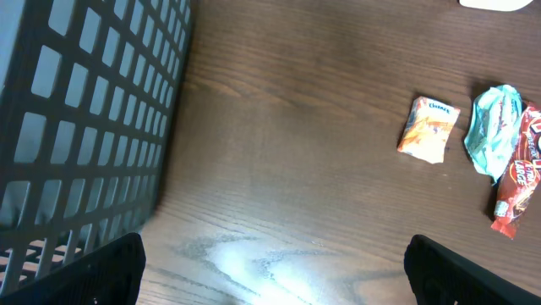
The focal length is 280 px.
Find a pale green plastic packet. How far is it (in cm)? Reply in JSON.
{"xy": [491, 139], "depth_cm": 32.6}
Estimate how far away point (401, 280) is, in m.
0.356
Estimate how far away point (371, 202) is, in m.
0.366
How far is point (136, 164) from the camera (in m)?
0.278
